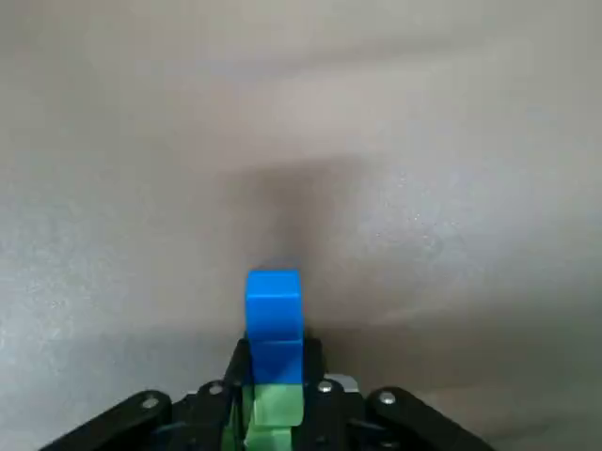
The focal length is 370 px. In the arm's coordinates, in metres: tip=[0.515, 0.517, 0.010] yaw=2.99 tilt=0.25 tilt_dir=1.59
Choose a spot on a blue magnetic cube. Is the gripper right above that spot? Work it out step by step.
Blue magnetic cube: at (277, 361)
Spot straight below the gripper: (282, 354)
Gap right in the picture: about -0.001 m
Gap up in the picture: about 0.011 m
Picture right, in the arm's axes = (cos(yaw), sin(yaw)) = (cos(2.99), sin(2.99)) = (-0.989, 0.151)
Picture up, in the arm's axes = (-sin(yaw), cos(yaw)) = (-0.151, -0.989)
Move = gap right * picture right + gap up * picture up = -0.001 * (-0.989, 0.151) + 0.011 * (-0.151, -0.989) = (-0.001, -0.011) m
Target = tip + move = (0.515, 0.517) + (-0.001, -0.011) = (0.514, 0.506) m
Distance to move = sqrt((-0.001)^2 + (-0.011)^2) = 0.011 m
Lined up (within 0.02 m)? 0.011 < 0.02, so yes
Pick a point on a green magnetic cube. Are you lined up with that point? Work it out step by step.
Green magnetic cube: at (278, 401)
Spot straight below the gripper: (282, 354)
Gap right in the picture: about -0.001 m
Gap up in the picture: about -0.005 m
Picture right, in the arm's axes = (cos(yaw), sin(yaw)) = (cos(2.99), sin(2.99)) = (-0.989, 0.151)
Picture up, in the arm's axes = (-sin(yaw), cos(yaw)) = (-0.151, -0.989)
Move = gap right * picture right + gap up * picture up = -0.001 * (-0.989, 0.151) + (-0.005) * (-0.151, -0.989) = (0.002, 0.005) m
Target = tip + move = (0.515, 0.517) + (0.002, 0.005) = (0.517, 0.522) m
Distance to move = sqrt(0.002^2 + 0.005^2) = 0.005 m
Lined up (within 0.02 m)? 0.005 < 0.02, so yes
